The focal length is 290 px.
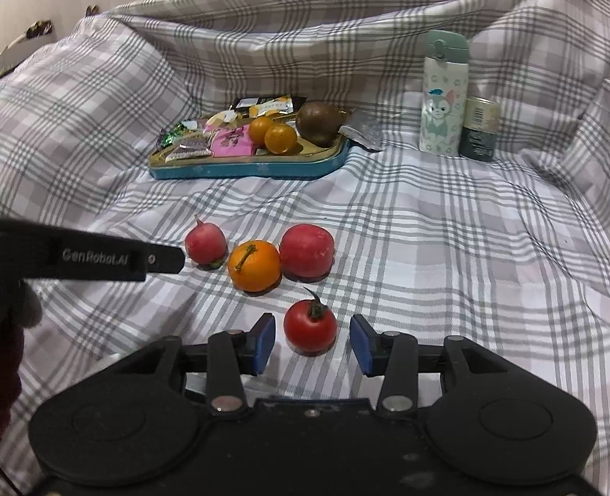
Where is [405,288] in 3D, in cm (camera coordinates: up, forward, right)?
(-3.1, 21.3, 7.6)

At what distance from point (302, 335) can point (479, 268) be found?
0.16m

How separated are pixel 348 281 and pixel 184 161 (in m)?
0.28

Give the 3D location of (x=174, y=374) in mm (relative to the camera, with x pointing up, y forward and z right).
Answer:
(-35, 70, -36)

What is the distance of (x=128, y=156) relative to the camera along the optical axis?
0.41 meters

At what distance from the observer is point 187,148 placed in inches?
13.98

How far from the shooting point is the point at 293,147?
13.02 inches

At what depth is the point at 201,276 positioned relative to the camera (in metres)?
0.24

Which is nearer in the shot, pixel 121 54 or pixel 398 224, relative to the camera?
pixel 398 224

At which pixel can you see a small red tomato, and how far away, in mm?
(310, 325), 170 mm

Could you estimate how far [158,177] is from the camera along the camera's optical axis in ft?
1.30

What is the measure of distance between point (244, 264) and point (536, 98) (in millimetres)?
452

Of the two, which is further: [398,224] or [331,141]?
[331,141]

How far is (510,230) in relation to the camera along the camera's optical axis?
24.6 cm

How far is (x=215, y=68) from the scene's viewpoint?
0.46m

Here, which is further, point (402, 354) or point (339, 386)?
point (339, 386)

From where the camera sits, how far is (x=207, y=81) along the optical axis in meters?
0.49

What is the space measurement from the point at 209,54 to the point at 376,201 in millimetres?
408
